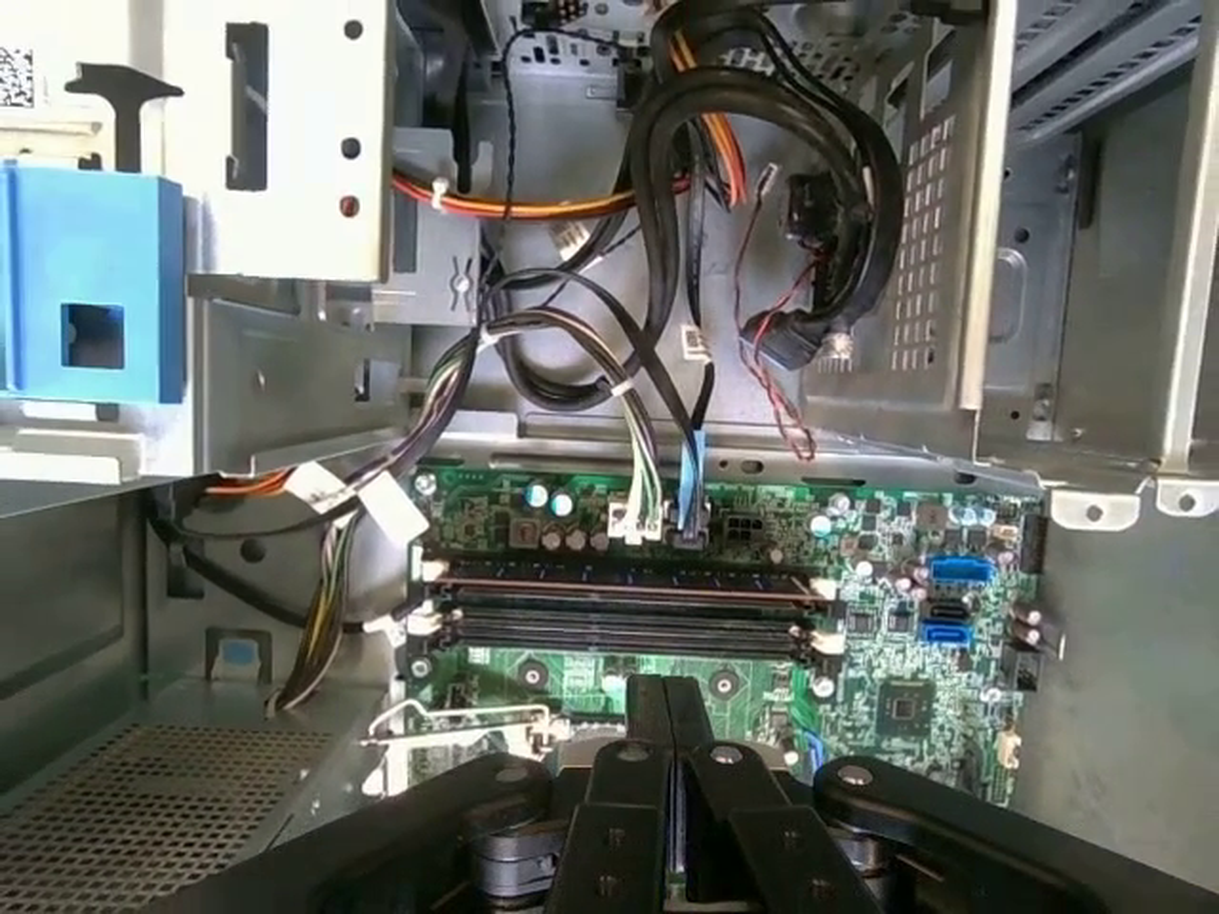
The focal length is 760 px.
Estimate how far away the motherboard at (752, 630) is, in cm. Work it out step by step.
Real span ≈ 23.2 cm
Edges: (444, 607), (1059, 654)
Span in pixels = √((1059 − 444)² + (654 − 607)²) = 617 px
Depth = focal length × real span ÷ span in pixels = 760 × 23.2 ÷ 617 = 28.6 cm
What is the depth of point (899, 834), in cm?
9.9
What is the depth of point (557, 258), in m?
0.281
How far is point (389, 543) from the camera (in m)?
0.299
